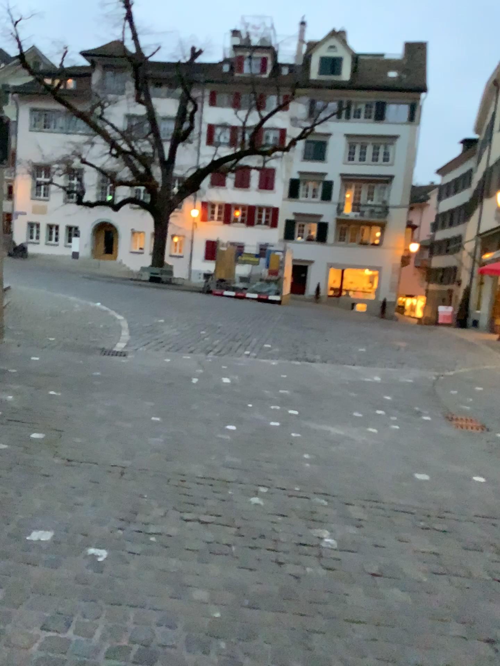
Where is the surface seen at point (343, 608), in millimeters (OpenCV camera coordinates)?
(398, 1191, 2299)

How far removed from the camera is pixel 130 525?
9.14ft

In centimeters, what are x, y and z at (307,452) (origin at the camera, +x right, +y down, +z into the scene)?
(47, 102, 437)

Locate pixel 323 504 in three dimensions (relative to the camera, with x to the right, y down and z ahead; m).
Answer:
(0.46, 1.11, 3.38)

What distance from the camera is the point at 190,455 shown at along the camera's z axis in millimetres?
3959

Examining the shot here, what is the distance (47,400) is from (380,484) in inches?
114

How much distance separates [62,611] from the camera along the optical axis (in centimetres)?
205

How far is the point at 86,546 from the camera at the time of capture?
8.32 ft

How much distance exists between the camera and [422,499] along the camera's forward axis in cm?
367

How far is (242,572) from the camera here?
2480mm

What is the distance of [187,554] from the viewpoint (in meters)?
2.58

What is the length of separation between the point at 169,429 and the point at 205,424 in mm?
380

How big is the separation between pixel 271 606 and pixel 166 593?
433 mm

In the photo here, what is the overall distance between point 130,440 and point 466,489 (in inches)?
98.4

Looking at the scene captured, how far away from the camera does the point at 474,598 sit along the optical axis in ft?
8.22

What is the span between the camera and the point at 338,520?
125 inches
